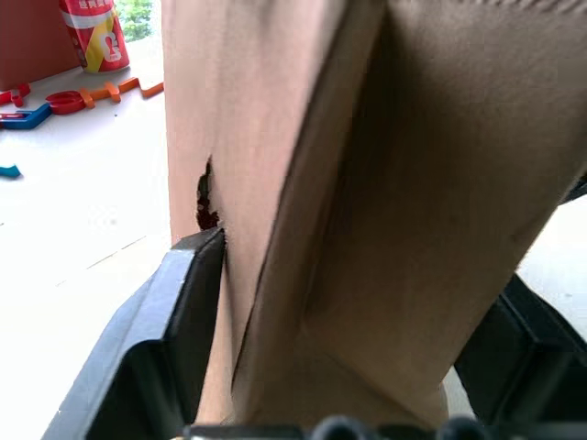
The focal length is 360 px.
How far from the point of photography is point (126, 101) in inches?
14.60

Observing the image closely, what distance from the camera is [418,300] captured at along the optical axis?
0.228 ft

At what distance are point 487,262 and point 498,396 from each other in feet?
0.087

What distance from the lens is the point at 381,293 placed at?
7.3 centimetres

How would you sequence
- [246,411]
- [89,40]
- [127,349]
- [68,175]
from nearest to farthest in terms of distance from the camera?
[127,349], [246,411], [68,175], [89,40]

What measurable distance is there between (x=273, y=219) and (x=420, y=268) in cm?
2.9

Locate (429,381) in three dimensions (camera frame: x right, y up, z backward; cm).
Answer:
(3.0, -3.5, -7.9)

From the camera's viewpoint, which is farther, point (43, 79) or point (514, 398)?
point (43, 79)

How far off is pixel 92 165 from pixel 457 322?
0.289 meters

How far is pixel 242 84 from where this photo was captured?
0.253 feet

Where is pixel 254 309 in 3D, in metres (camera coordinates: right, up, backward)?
(-0.008, -0.017, -0.073)

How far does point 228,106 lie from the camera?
0.284ft

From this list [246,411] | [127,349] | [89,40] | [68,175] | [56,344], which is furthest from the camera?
[89,40]

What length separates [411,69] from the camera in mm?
58

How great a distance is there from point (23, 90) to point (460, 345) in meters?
0.483

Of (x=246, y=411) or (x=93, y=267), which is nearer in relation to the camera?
(x=246, y=411)

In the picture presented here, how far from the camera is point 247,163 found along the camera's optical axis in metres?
0.078

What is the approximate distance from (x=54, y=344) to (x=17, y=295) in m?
0.043

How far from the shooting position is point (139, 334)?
0.200 ft

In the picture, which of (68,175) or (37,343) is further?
(68,175)

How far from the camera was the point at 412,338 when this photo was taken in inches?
2.92

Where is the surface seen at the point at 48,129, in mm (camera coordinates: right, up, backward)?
(-225, 88, -328)
